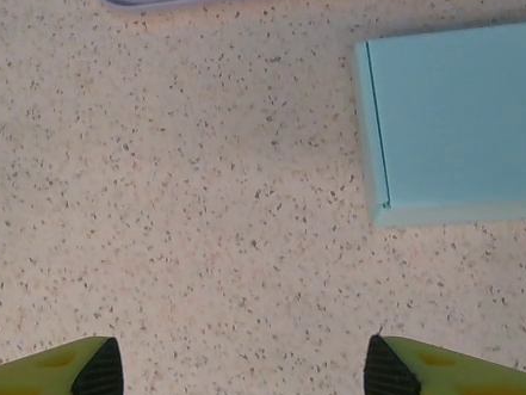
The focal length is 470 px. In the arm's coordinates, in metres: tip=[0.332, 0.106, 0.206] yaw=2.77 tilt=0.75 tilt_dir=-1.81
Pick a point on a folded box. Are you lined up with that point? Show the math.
Folded box: pixel (497, 122)
Where the gripper would land, going straight down: (284, 335)
Error right in the picture ≈ 0.122 m
Error up in the picture ≈ 0.110 m
Picture right, in the arm's axes = (cos(yaw), sin(yaw)) = (cos(2.77), sin(2.77)) = (-0.932, 0.363)
Picture up, in the arm's axes = (-sin(yaw), cos(yaw)) = (-0.363, -0.932)
Move = error right × picture right + error up × picture up = 0.122 × (-0.932, 0.363) + 0.110 × (-0.363, -0.932) = (-0.154, -0.058) m
Target = tip + move = (0.332, 0.106) + (-0.154, -0.058) = (0.178, 0.048) m
Length of the move = √((-0.154)² + (-0.058)²) = 0.165 m
Lined up (within 0.02 m)? 0.165 ≥ 0.02, so no
